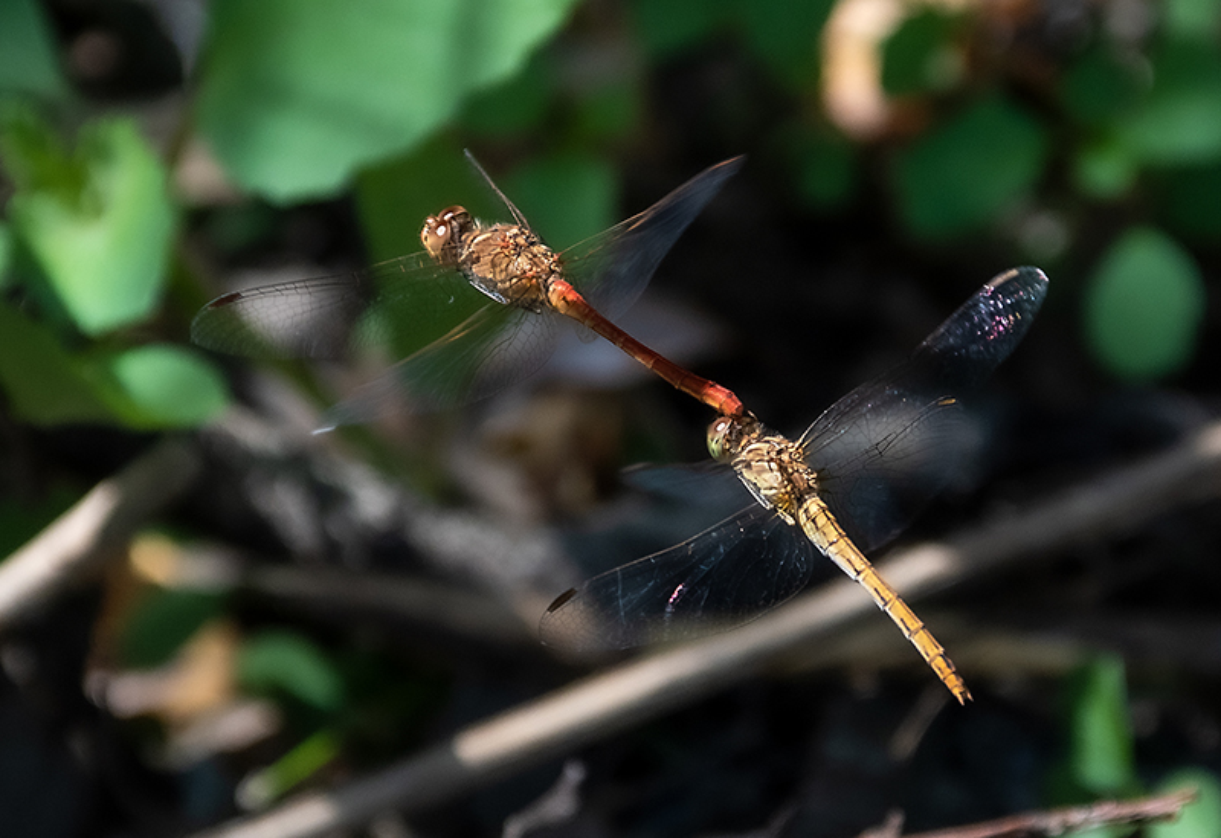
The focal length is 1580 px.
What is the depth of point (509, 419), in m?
0.196
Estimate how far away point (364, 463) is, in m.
0.196
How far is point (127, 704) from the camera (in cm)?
19.0
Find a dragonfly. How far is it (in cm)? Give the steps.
Position in the image: (452, 284)
Opposite edges: (200, 344), (740, 165)
Span in pixels = √((740 − 200)² + (344 − 165)²) = 569 px
Actual span ≈ 5.9 cm
Distance = focal length × actual span ÷ span in pixels = 1580 × 5.9 ÷ 569 = 16.4 cm
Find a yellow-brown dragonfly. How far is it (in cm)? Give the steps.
Position in the image: (815, 496)
Opposite edges: (577, 652), (1044, 295)
Span in pixels = √((1044 − 577)² + (652 − 295)²) = 588 px
Actual span ≈ 5.6 cm
Distance = focal length × actual span ÷ span in pixels = 1580 × 5.6 ÷ 588 = 15.0 cm
